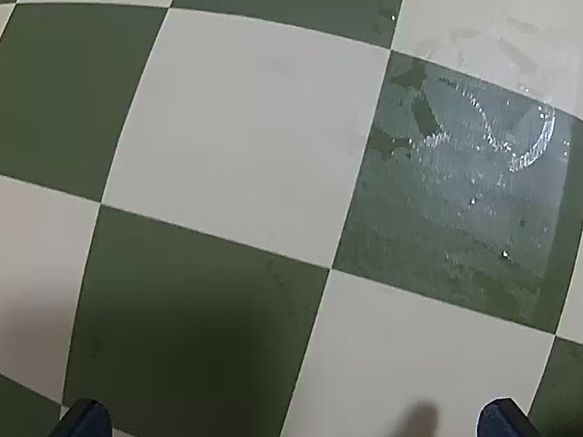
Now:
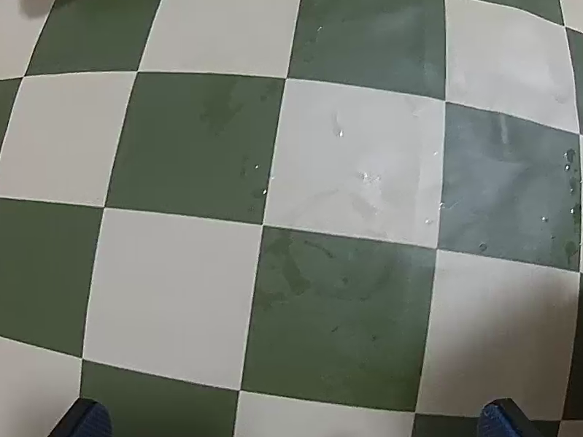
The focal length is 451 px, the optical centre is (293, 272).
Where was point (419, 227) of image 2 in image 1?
[582, 98]
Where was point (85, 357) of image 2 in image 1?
[105, 202]
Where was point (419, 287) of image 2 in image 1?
[577, 171]
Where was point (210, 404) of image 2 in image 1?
[282, 285]
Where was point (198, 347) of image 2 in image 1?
[278, 199]
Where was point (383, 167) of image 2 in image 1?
[540, 21]
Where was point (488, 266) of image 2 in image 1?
out of view
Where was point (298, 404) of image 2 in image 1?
[411, 300]
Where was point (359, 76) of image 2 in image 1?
out of view
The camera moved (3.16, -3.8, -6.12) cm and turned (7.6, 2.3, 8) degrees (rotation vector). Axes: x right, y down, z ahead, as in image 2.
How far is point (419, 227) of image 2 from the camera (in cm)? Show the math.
In image 1: (582, 98)
Lens distortion: too large to triangulate
Depth ≈ 20.5 cm
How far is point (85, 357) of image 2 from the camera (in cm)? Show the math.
In image 1: (105, 202)
Lens distortion: too large to triangulate
Depth ≈ 20.6 cm
